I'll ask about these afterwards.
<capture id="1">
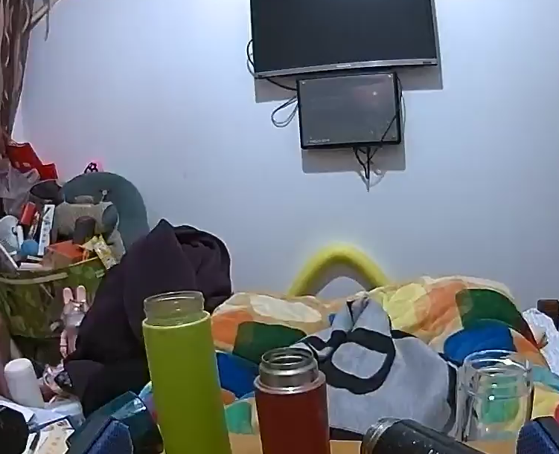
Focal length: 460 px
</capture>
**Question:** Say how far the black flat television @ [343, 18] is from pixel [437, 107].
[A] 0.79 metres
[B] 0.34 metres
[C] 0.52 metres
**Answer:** C

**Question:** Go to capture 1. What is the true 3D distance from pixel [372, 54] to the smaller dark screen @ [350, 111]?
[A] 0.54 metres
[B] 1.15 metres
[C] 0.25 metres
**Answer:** C

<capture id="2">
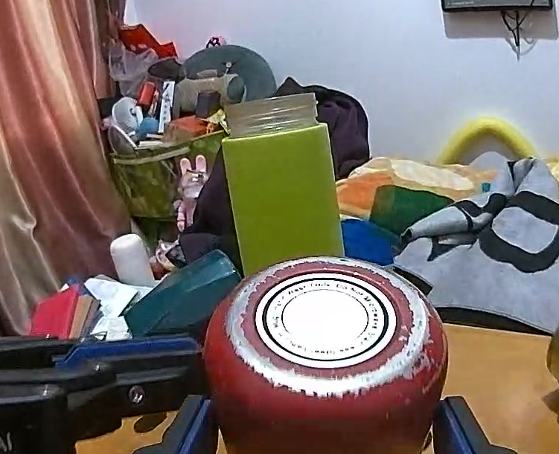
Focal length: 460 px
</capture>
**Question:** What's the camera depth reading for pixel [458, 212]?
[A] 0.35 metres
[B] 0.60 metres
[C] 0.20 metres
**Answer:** B

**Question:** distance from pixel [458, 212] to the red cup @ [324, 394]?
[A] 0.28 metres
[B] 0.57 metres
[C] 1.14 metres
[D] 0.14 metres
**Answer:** B

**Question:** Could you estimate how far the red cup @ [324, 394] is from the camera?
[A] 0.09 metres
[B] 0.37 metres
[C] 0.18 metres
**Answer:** A

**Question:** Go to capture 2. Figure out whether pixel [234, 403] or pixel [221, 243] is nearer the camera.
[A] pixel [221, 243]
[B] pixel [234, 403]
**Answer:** B

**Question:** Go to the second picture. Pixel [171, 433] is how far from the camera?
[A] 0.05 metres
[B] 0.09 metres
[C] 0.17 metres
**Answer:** B

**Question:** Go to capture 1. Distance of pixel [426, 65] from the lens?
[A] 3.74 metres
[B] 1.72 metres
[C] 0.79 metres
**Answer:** B

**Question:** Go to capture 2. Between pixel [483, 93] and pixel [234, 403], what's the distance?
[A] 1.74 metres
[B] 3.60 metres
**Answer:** A

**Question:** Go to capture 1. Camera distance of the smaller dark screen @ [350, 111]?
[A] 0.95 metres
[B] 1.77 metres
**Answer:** B

